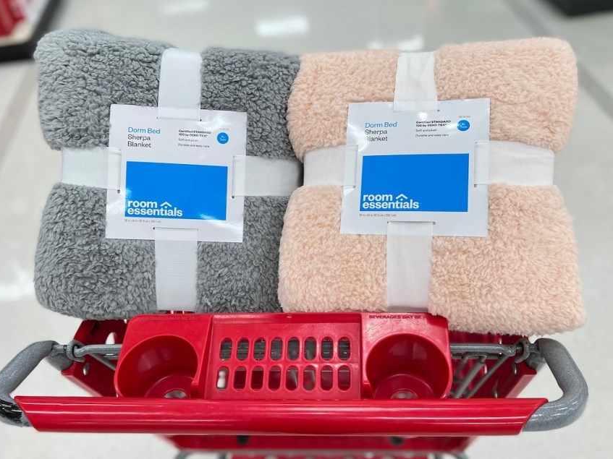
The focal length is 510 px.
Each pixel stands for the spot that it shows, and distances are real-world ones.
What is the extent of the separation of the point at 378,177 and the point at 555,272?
0.18 metres

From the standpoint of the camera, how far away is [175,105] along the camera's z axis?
51cm

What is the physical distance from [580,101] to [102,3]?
64.8 inches

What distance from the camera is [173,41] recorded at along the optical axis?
5.46 feet

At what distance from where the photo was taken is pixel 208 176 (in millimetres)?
515

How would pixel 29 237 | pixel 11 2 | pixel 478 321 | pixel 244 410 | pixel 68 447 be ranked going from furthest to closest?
pixel 11 2 → pixel 29 237 → pixel 68 447 → pixel 478 321 → pixel 244 410

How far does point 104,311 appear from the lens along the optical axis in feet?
1.69

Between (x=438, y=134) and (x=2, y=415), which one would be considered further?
(x=438, y=134)

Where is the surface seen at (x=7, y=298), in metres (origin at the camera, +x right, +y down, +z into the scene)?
(-0.62, 0.14, 1.07)

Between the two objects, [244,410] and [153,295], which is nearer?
[244,410]

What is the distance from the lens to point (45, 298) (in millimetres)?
522

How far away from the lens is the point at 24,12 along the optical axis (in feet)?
5.47

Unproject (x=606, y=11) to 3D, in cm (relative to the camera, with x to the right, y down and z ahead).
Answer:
(95, -69, 158)

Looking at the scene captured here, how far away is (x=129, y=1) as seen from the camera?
6.16 feet

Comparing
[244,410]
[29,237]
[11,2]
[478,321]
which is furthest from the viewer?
[11,2]

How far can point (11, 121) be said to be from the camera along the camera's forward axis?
1.42m

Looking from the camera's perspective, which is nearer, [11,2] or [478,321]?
[478,321]

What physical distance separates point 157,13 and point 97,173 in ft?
4.94

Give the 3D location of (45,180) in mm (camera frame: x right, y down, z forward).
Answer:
(-644, -121, 1263)

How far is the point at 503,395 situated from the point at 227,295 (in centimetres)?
30

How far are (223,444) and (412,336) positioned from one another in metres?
0.27

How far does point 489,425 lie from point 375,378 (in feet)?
0.48

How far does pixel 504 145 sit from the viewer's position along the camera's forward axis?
0.46 m
